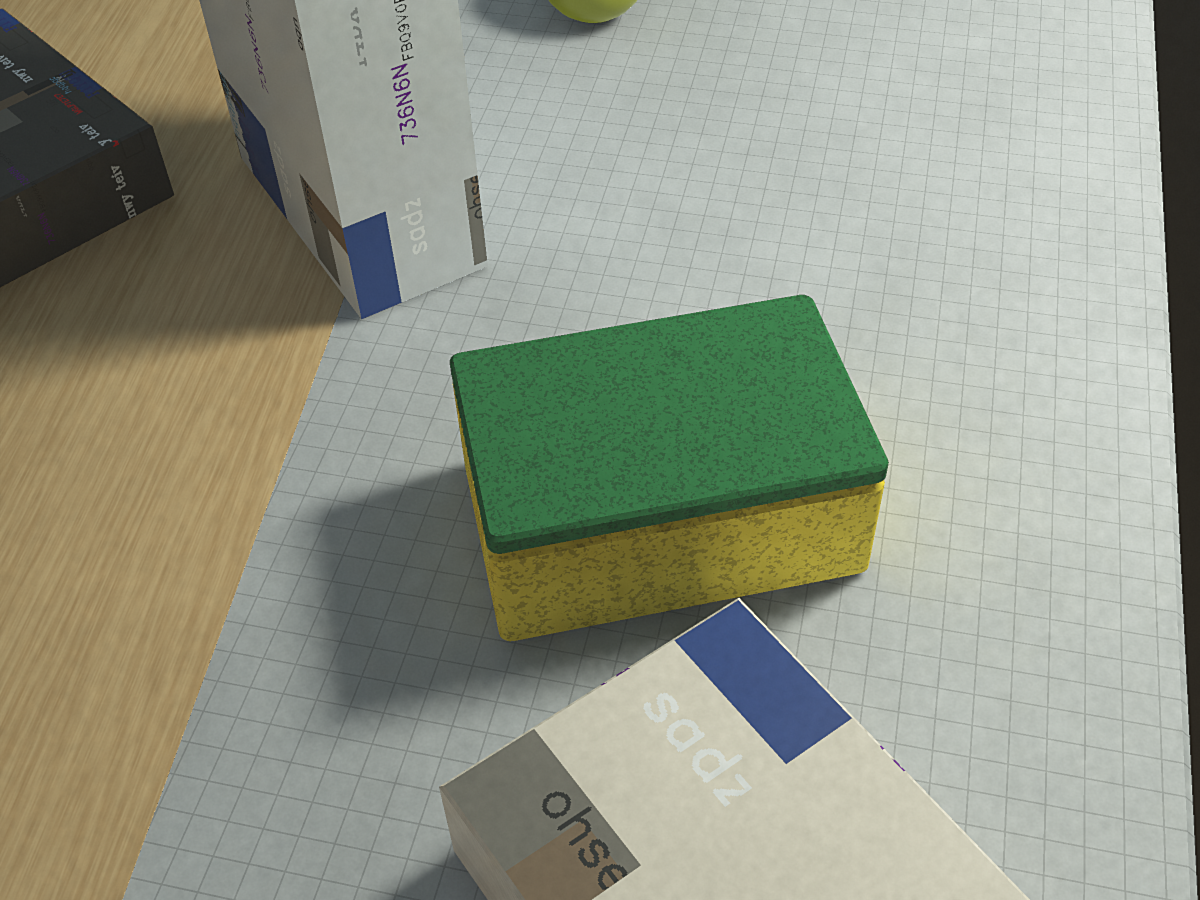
From the lens, the sponge at (x=665, y=465) is about 31.4 cm away.
Measured from the camera, the surface at (x=1166, y=648) is 32.7 cm away.
Relative to the camera, the surface at (x=764, y=595) sits at a depth of 34.0 cm.
The camera is separated from the surface at (x=319, y=297) by 41.3 cm.
